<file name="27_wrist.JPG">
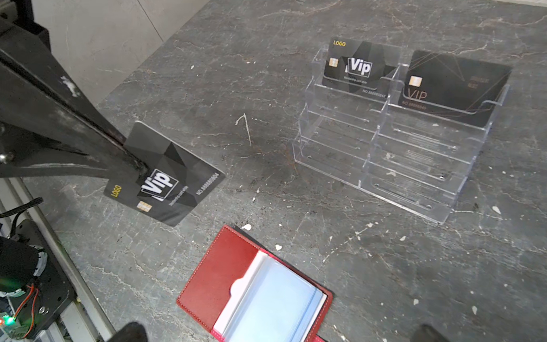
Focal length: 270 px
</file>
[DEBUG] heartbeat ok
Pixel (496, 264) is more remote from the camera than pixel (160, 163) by 102 mm.
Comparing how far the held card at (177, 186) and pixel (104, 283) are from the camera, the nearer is the held card at (177, 186).
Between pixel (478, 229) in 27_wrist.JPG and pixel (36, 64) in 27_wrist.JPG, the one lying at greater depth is pixel (478, 229) in 27_wrist.JPG.
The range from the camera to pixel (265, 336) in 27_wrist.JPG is 280 mm.
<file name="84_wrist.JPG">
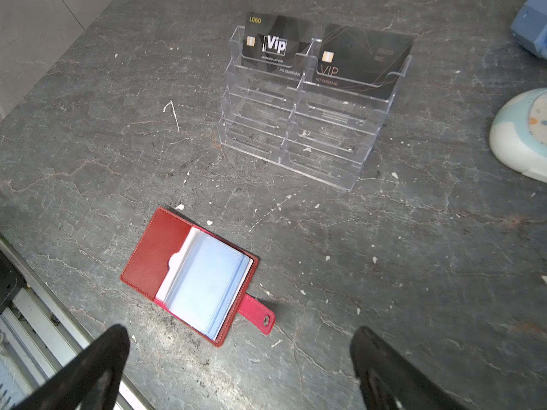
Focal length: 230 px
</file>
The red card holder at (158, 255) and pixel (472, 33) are 536 mm apart.
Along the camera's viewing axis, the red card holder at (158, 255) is 286 mm out.
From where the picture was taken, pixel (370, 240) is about 289 mm away.
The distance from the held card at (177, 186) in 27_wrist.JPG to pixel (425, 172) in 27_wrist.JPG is 292 mm.
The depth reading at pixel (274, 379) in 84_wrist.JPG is 247 mm.
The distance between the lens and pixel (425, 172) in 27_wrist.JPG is 329 mm.
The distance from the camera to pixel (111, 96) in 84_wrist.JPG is 403 mm.
